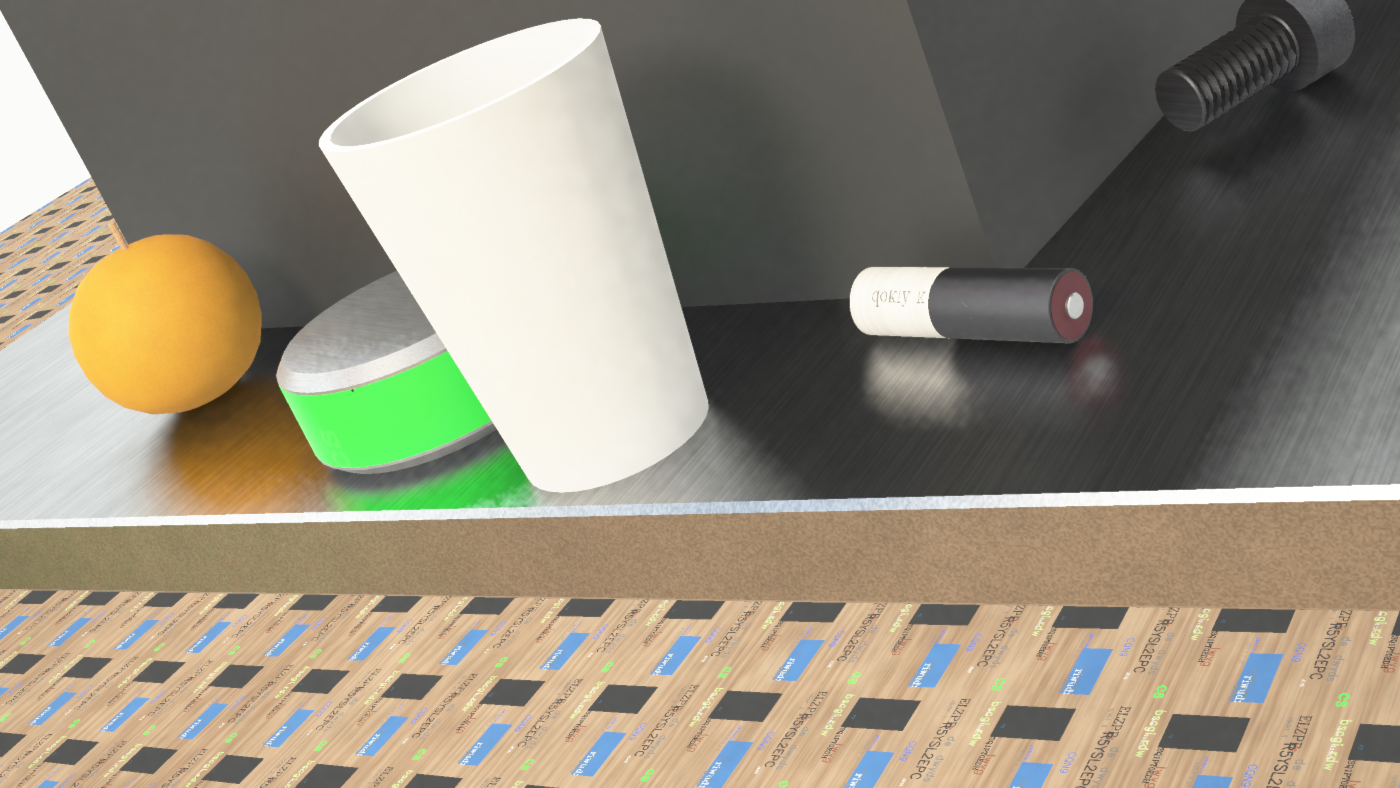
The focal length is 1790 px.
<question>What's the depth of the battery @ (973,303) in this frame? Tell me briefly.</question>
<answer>The z-distance from the camera to the battery @ (973,303) is 446mm.</answer>
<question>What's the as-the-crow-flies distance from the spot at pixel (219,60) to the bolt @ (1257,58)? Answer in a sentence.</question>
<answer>The actual distance between the spot at pixel (219,60) and the bolt @ (1257,58) is close to 347mm.</answer>
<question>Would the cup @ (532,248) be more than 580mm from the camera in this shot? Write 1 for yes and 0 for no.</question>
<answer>0</answer>
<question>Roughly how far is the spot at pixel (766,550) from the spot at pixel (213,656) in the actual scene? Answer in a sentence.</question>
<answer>Measured in 3D, the distance from the spot at pixel (766,550) to the spot at pixel (213,656) is 1974mm.</answer>
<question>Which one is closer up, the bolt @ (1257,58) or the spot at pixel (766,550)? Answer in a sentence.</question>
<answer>Weighing the bolt @ (1257,58) against the spot at pixel (766,550) for camera distance, the nearer is the spot at pixel (766,550).</answer>
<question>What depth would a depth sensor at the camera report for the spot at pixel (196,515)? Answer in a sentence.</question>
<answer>The distance from the camera to the spot at pixel (196,515) is 554mm.</answer>
